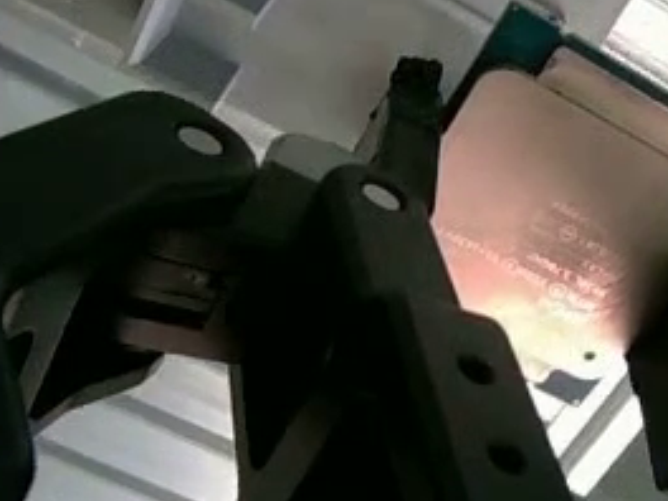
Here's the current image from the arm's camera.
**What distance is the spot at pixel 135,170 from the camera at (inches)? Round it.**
approx. 4 inches

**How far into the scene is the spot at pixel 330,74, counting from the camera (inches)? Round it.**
approx. 14 inches

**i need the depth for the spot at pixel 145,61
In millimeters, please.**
approx. 337 millimeters

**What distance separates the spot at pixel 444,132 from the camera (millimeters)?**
approx. 137 millimeters

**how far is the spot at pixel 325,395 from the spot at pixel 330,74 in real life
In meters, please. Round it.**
approx. 0.28 meters

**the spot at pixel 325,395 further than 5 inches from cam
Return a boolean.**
false

